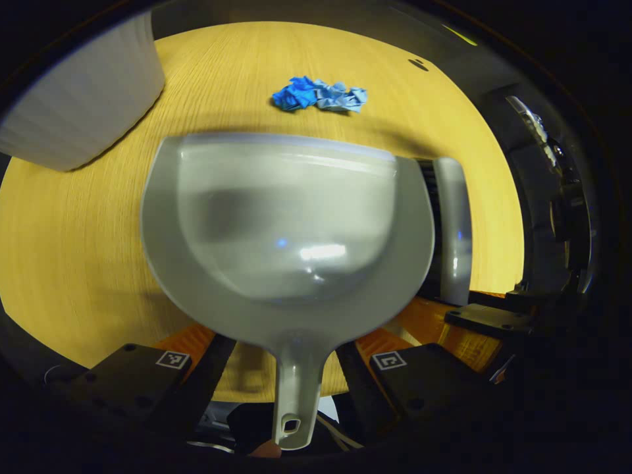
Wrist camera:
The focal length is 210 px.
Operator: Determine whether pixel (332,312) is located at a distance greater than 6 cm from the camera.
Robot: yes
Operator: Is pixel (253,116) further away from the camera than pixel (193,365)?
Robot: yes
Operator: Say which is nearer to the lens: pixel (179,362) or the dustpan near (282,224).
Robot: pixel (179,362)
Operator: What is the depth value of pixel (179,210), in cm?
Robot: 12.7 cm
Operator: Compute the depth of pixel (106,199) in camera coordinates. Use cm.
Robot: 11.3 cm
